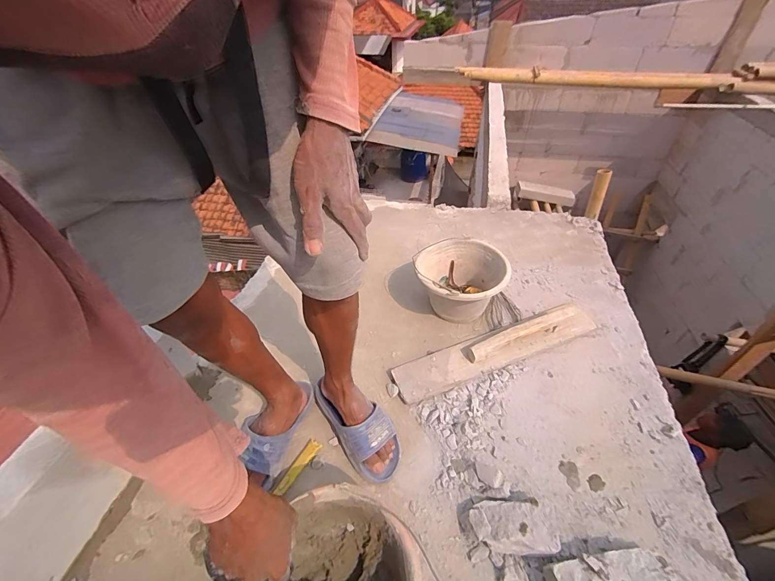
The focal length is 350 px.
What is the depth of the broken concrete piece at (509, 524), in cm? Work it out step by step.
Endpoints: (472, 531), (558, 535)
Real span ≈ 15.8 cm
Apparent span = √((558 - 472)² + (535 - 531)²) = 86 px
Depth = focal length × real span / apparent span = 350 × 15.8 / 86 = 64.3 cm
